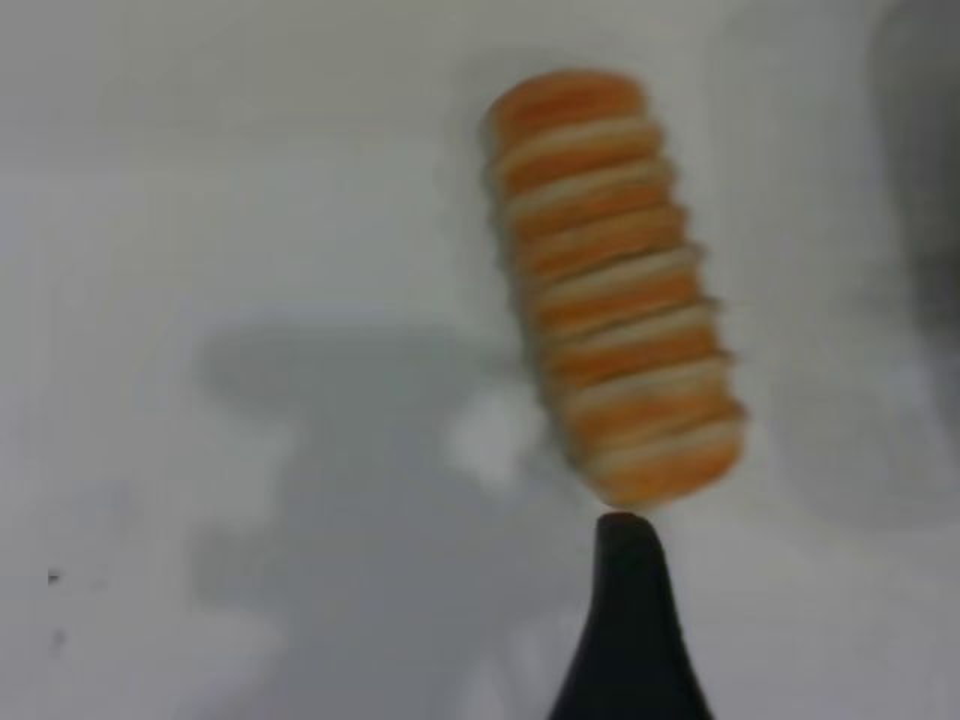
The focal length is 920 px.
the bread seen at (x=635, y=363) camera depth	11.8 inches.
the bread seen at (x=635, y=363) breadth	2.4 inches.
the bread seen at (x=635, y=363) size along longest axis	5.9 inches.
